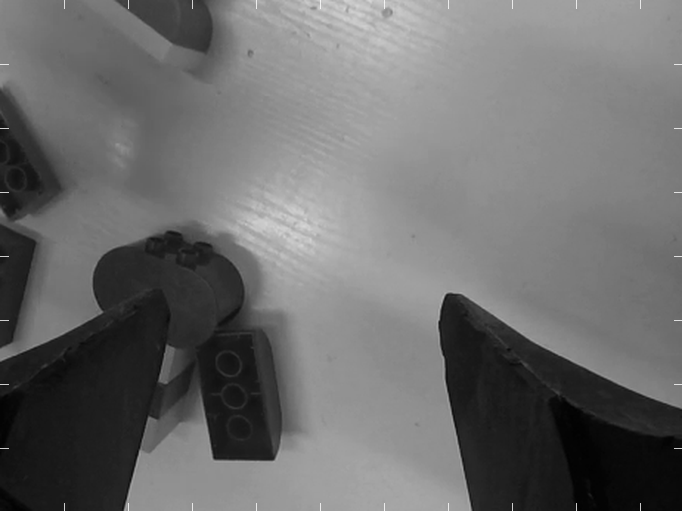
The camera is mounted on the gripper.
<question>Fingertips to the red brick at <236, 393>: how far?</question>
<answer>137 millimeters</answer>
